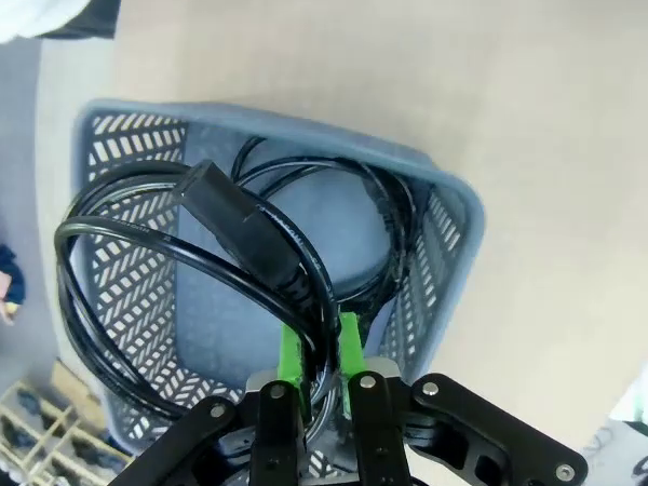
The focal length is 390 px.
**Question:** Identify whichever of the point at (68, 407) and the point at (568, 147) lies farther from the camera.
**Answer:** The point at (68, 407).

**Question:** Judging by depth only, is the point at (351, 85) nearer to the viewer than the point at (503, 346)? Answer yes or no.
**Answer:** Yes.

**Question:** I need to know if the point at (586, 144) is closer than 100 millimetres to the camera. Answer yes or no.
**Answer:** No.

**Question:** Quick one: the point at (240, 137) or the point at (185, 270), which is farther out from the camera?
**Answer:** The point at (185, 270).

**Question:** What's the length of the vector from the point at (185, 270) to the point at (240, 137)? Roughly is fine. Write numbers in words.
**Answer:** One hundred forty millimetres.

